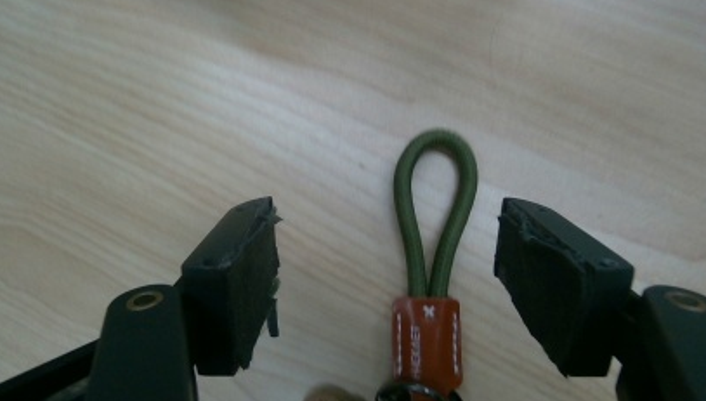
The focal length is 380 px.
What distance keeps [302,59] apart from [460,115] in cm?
7.1

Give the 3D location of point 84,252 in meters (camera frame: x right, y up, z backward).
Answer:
(-0.111, -0.022, -0.155)

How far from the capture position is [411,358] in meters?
0.130

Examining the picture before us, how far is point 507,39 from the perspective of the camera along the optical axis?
0.158 m

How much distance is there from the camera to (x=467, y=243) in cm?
14.8

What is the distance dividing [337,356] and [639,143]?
14.7 cm

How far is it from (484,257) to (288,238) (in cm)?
7.8

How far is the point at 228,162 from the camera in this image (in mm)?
157

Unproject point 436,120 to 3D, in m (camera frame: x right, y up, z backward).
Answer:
(0.034, 0.033, -0.155)

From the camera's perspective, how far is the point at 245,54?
0.163 metres

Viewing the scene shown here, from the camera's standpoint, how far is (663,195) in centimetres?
14.6

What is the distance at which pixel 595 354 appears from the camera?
0.071 meters

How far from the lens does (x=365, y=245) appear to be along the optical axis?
5.91 inches

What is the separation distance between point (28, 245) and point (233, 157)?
9.3cm

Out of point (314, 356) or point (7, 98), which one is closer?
point (314, 356)

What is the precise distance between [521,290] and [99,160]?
16.9cm

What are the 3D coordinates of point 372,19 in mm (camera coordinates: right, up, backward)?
(8, 78, -162)

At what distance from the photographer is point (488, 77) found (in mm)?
156

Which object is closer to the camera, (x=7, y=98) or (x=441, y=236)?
(x=441, y=236)

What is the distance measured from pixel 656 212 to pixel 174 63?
0.208m
